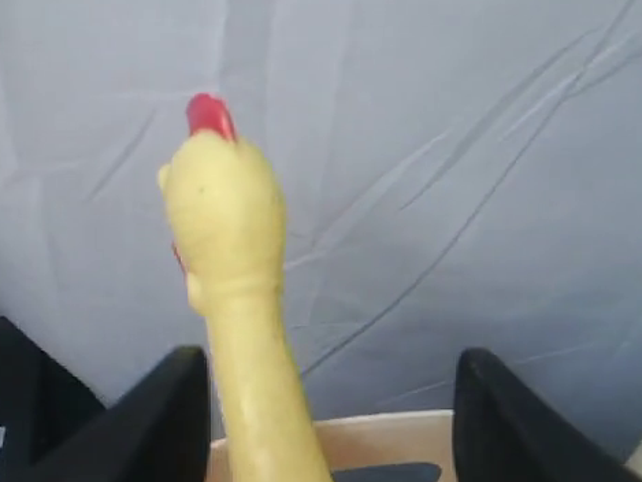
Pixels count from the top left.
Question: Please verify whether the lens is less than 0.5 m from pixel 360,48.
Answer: Yes.

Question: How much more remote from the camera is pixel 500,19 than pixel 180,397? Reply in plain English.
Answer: Pixel 500,19 sits deeper in the scene than pixel 180,397, by 0.212 m.

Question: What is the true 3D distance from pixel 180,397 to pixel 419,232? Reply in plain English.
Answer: From pixel 180,397 to pixel 419,232 it is 0.316 m.

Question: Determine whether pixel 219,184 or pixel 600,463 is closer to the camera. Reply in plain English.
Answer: Between pixel 219,184 and pixel 600,463, the one that comes first in depth is pixel 600,463.

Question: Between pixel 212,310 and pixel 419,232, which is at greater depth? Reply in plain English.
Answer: Measured from the camera, the farther of pixel 212,310 and pixel 419,232 is pixel 419,232.

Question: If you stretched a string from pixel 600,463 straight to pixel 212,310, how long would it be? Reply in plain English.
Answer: Pixel 212,310 lies at a distance from pixel 600,463 of about 0.150 m.

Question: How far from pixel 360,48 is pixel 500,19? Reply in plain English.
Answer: In the real scene, pixel 500,19 and pixel 360,48 are separated by 0.066 m, point to point.

